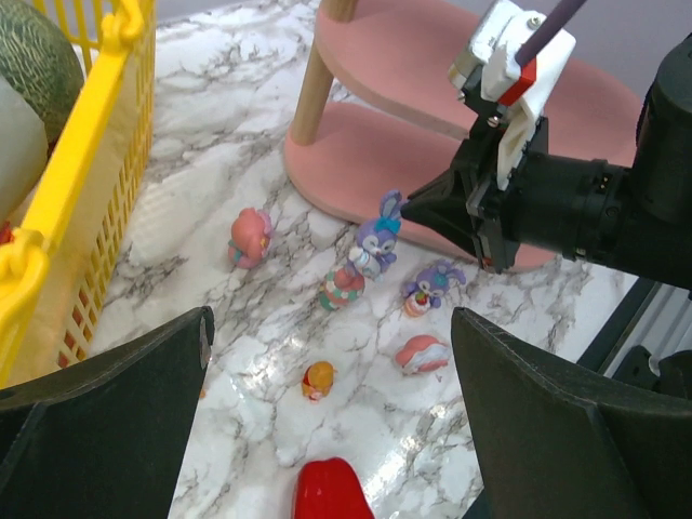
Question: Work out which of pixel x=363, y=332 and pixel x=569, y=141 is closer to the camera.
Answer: pixel x=569, y=141

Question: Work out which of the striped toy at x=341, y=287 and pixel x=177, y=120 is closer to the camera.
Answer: the striped toy at x=341, y=287

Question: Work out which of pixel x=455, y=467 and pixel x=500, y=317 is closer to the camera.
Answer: pixel x=455, y=467

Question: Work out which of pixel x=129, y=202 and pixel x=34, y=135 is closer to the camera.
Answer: pixel x=34, y=135

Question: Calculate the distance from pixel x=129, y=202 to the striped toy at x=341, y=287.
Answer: roughly 0.225 m

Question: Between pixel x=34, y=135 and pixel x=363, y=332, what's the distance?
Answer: Somewhere around 0.335 m.

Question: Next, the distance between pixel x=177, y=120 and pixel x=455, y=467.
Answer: About 0.509 m.

